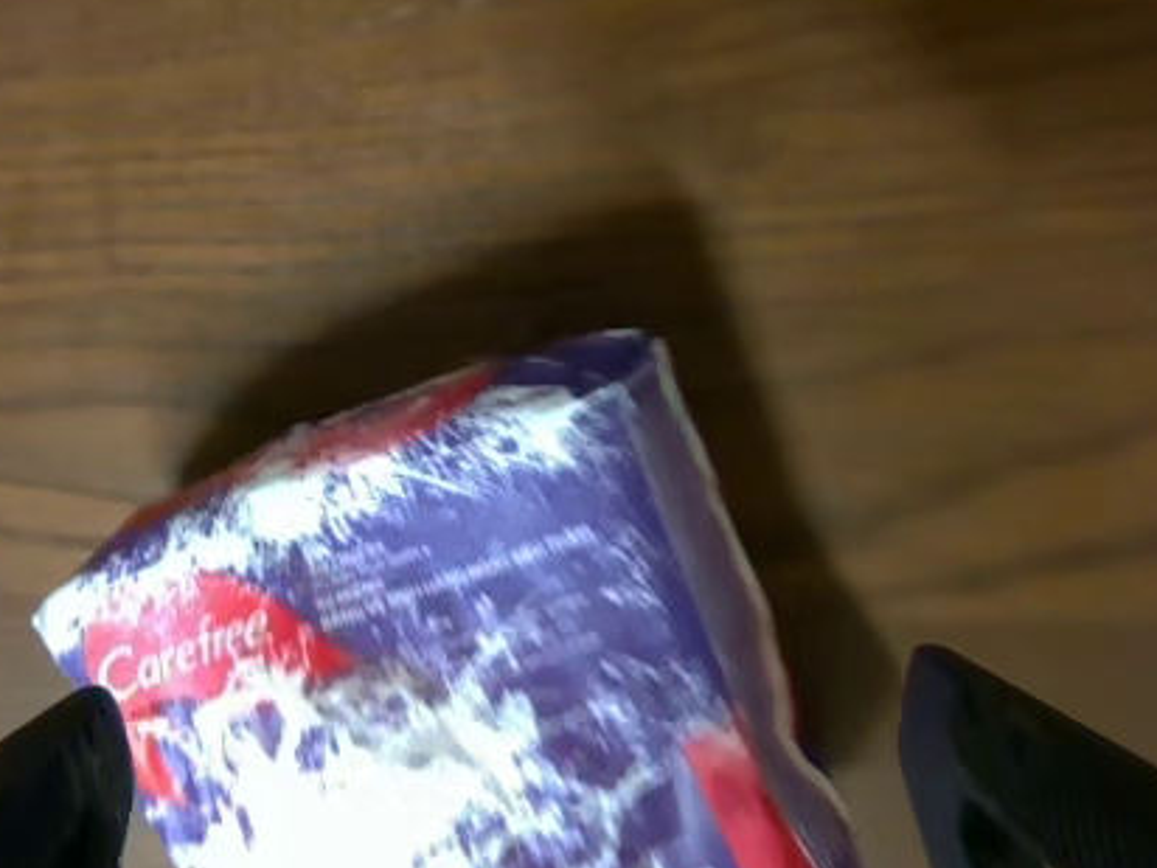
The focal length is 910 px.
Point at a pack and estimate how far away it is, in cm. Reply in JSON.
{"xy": [445, 647], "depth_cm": 15.4}
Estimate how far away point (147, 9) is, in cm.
19.5
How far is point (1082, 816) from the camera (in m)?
0.067
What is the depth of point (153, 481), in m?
0.223
